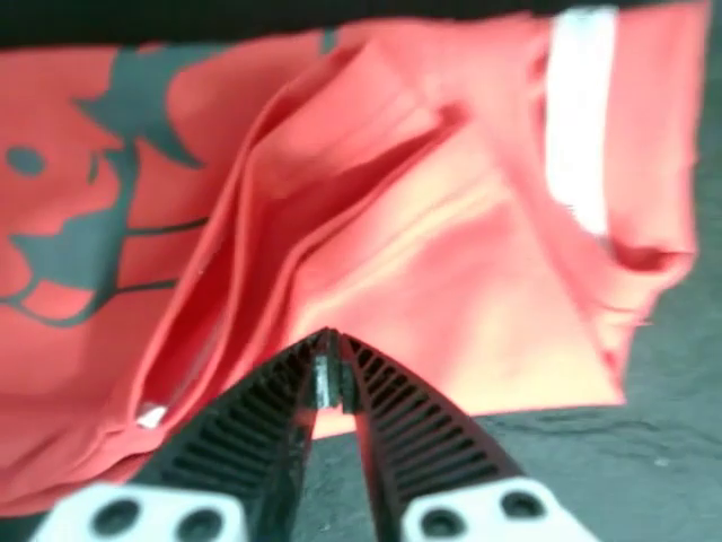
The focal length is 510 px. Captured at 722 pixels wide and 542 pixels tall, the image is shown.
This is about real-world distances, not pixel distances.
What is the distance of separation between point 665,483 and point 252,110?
19.7cm

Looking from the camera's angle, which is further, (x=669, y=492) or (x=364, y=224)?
(x=669, y=492)

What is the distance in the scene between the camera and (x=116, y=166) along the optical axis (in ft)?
0.465

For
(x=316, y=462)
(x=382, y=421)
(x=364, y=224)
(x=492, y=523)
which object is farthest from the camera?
(x=316, y=462)

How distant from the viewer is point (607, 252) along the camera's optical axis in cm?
14.0

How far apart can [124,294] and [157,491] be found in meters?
0.088

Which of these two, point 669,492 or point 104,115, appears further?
point 669,492

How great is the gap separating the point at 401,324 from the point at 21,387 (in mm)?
118

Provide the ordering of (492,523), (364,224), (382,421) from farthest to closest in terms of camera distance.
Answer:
(364,224)
(382,421)
(492,523)

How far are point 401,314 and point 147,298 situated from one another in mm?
75

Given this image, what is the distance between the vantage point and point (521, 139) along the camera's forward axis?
13.3cm

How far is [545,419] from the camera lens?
181 mm

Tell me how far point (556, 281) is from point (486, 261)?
21 millimetres

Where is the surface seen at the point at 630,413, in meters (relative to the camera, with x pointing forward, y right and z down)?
(0.181, 0.097, 0.053)

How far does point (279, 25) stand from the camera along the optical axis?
0.452ft

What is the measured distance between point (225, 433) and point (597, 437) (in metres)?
0.147

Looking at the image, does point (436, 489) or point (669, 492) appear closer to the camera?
point (436, 489)

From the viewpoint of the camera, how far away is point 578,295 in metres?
0.145

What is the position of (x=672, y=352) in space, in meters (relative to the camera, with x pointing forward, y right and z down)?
(0.173, 0.107, 0.030)

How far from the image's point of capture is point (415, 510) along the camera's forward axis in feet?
0.242

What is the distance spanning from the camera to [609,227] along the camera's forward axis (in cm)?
13.9

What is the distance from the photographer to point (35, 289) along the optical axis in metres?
0.149

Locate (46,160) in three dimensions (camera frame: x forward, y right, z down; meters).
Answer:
(0.140, -0.084, -0.028)
